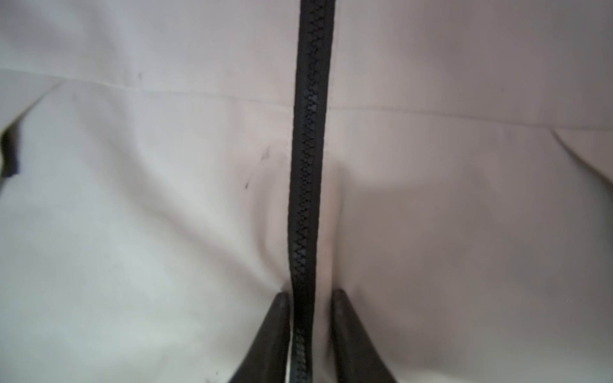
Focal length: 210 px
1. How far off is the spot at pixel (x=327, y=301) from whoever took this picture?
0.093 metres.
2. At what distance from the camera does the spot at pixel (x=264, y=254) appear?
0.093 metres.
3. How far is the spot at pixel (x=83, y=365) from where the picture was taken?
0.096 metres.
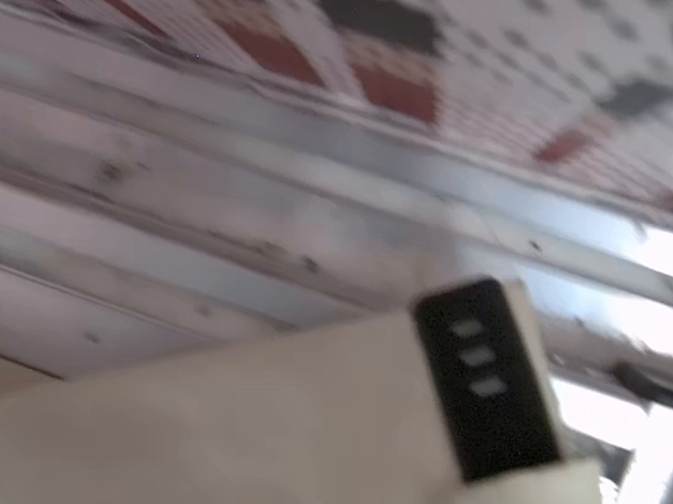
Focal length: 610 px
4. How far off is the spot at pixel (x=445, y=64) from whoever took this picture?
0.105 metres.
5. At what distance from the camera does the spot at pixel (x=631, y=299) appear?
0.148 metres.
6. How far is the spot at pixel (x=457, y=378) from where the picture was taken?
0.125 metres.
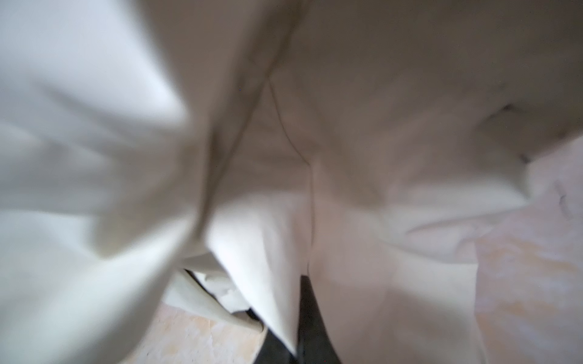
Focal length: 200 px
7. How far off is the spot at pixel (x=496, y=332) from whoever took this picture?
0.167 metres.
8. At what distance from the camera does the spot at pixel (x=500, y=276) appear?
0.183 metres.
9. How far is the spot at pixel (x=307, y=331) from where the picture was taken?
0.065 metres.
